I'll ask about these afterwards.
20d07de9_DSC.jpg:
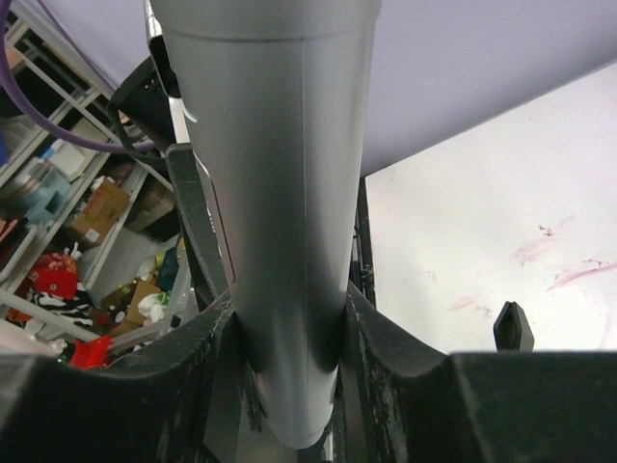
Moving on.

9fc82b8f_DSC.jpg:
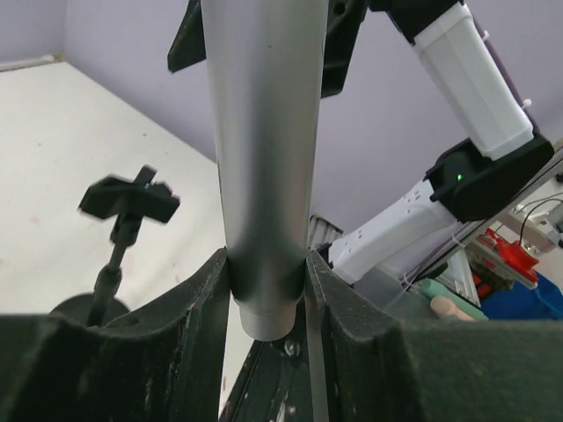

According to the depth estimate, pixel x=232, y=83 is 8.7 cm from the camera.
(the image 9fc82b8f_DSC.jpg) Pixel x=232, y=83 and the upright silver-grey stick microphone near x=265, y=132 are 1.5 cm apart.
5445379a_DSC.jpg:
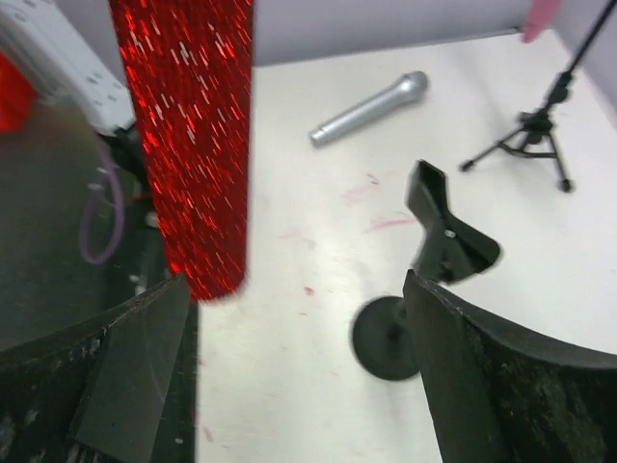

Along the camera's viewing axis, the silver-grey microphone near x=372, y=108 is 65.4 cm out.
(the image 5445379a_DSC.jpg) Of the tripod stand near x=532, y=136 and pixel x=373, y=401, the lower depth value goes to pixel x=373, y=401.
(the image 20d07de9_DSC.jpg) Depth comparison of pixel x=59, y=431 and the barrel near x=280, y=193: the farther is the barrel near x=280, y=193.
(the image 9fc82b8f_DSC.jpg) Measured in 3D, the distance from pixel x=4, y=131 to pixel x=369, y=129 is 69.6 cm.
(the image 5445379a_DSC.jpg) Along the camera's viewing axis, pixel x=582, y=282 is 51.6 cm out.
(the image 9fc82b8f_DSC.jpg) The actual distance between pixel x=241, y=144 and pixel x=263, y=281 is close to 5.4 cm.
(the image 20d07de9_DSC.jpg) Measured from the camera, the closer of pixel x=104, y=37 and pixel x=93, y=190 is pixel x=104, y=37.
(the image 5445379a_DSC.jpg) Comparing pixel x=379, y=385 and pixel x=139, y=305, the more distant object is pixel x=379, y=385.
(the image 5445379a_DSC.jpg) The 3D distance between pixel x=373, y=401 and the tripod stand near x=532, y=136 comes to 43.0 cm.
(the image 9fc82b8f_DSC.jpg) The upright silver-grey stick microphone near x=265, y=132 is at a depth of 9.3 cm.
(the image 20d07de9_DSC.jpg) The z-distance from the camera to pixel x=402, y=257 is 68.1 cm.
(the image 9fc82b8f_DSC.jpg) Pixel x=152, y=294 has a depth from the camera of 53.2 cm.
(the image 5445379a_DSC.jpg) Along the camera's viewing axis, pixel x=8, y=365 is 6.7 cm out.
